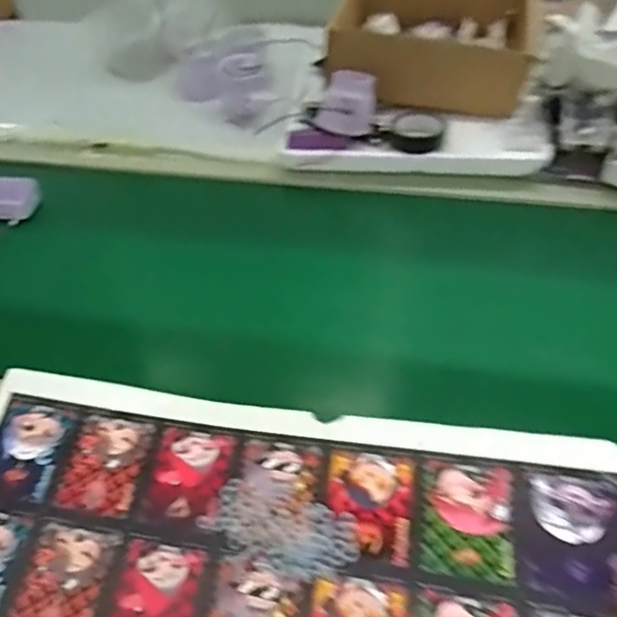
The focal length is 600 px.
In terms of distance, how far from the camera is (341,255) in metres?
0.73

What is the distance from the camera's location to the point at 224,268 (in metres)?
0.72

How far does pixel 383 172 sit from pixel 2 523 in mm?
500

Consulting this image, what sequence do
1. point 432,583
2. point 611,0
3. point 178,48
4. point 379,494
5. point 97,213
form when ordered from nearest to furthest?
point 432,583 → point 379,494 → point 97,213 → point 178,48 → point 611,0

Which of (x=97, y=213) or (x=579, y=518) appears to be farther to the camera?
(x=97, y=213)

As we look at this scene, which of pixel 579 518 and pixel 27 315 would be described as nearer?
pixel 579 518

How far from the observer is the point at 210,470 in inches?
17.32

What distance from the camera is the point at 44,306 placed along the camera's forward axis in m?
0.70

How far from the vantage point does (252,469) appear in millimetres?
437

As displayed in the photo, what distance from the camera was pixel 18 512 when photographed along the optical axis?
1.348ft

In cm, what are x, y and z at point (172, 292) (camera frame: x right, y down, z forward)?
(-16.7, -1.9, 72.3)

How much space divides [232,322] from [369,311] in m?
0.17

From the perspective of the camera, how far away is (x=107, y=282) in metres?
0.71

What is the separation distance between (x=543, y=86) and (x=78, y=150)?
535mm

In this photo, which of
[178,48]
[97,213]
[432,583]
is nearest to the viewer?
[432,583]

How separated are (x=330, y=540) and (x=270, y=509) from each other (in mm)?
47

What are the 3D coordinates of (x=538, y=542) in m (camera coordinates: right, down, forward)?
(0.151, 0.155, 0.405)

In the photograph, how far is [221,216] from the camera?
704 millimetres

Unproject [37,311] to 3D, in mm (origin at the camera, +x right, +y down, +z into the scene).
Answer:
(-331, 4, 701)

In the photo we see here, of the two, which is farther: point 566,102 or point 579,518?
point 566,102

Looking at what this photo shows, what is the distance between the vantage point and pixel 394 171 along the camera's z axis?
2.193ft

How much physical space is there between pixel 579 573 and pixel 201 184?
52.2 centimetres

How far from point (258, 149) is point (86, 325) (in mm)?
297
